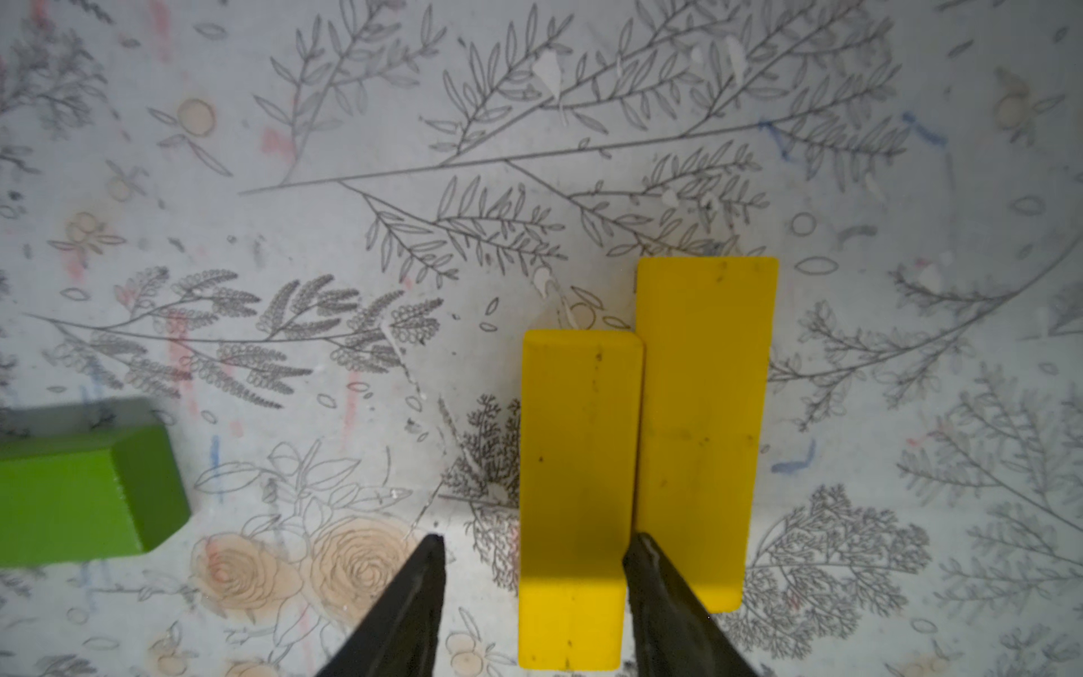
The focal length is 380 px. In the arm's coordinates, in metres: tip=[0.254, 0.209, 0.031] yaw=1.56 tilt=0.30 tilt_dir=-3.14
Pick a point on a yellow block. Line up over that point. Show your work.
Yellow block: pixel (576, 439)
Going straight down, the gripper lands at: (538, 538)
Gap right in the picture ≈ 0.010 m
Gap up in the picture ≈ 0.026 m
Picture right, in the arm's axes = (cos(yaw), sin(yaw)) = (cos(1.56), sin(1.56)) = (0.011, 1.000)
Picture up, in the arm's axes = (-sin(yaw), cos(yaw)) = (-1.000, 0.011)
Move = gap right * picture right + gap up * picture up = 0.010 * (0.011, 1.000) + 0.026 * (-1.000, 0.011) = (-0.026, 0.010) m
New position = tip + move = (0.254, 0.209) + (-0.026, 0.010) = (0.228, 0.219) m
Distance to move = sqrt((-0.026)^2 + 0.010^2) = 0.028 m
Lined up before the move (within 0.02 m)? 0.028 >= 0.02, so no
